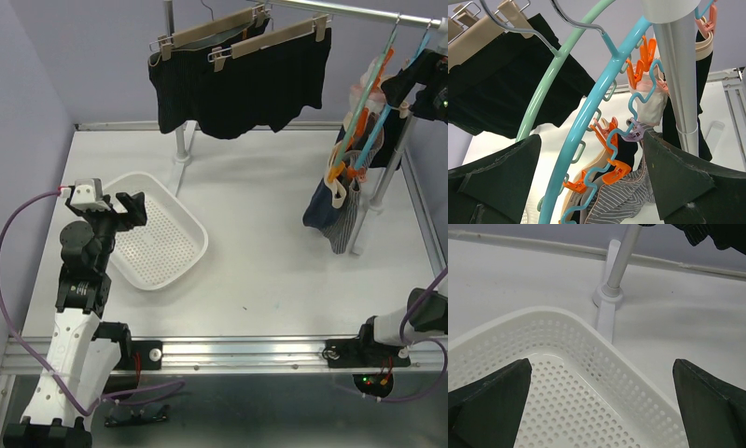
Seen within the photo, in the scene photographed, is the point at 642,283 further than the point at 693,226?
Yes

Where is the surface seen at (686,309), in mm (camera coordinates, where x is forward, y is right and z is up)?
(579, 201, 60)

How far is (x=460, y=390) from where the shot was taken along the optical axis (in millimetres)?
101

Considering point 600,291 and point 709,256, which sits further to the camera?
point 709,256

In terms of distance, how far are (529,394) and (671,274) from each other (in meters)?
0.45

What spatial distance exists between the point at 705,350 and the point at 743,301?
22.9 cm

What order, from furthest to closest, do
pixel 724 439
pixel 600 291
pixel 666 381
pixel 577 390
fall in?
pixel 600 291
pixel 666 381
pixel 577 390
pixel 724 439

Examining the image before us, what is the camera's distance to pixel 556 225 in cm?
60.6

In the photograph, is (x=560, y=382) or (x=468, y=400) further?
(x=560, y=382)

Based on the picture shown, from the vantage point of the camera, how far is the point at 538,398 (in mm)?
388

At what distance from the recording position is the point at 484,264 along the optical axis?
0.54m

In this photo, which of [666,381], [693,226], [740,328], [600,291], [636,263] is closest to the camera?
[693,226]

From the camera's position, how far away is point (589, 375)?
0.41 meters

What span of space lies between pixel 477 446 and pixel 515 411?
35 millimetres

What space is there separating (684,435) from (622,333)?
222mm

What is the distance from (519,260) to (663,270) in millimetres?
337

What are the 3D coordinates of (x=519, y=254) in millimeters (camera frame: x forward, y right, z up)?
(576, -167, 176)

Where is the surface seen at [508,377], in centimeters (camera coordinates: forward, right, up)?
(12.1, -4.0, -1.9)

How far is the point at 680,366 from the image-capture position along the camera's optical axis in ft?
0.45

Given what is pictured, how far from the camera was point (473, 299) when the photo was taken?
479 millimetres

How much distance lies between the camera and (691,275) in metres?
0.66

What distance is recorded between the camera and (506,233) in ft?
2.02

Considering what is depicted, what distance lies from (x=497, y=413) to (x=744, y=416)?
9.1cm
